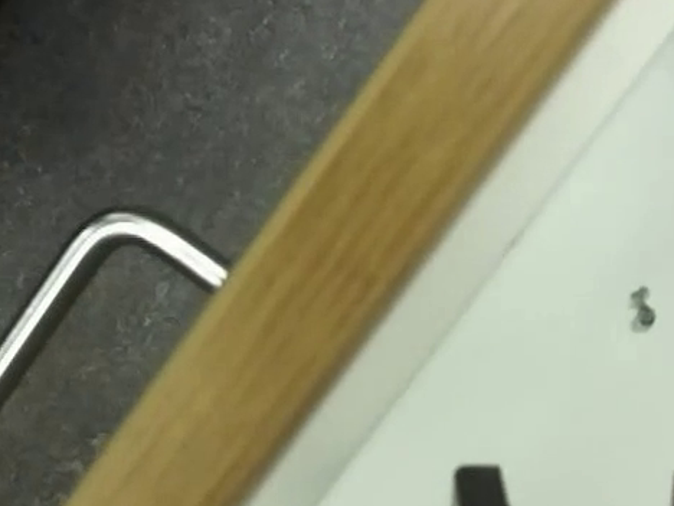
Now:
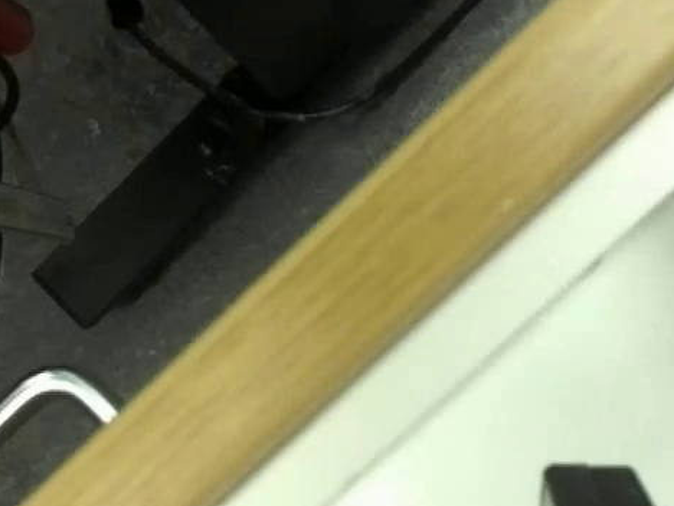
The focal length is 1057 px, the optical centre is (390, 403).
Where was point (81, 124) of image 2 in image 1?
out of view
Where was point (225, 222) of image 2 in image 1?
out of view
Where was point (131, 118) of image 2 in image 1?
out of view
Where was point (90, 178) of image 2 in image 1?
out of view
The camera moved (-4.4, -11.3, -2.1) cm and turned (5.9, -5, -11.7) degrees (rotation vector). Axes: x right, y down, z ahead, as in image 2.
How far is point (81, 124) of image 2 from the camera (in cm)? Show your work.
In image 1: out of view, so can't triangulate
Depth ≈ 101.0 cm
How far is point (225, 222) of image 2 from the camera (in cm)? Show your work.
In image 1: out of view, so can't triangulate
Depth ≈ 101.0 cm
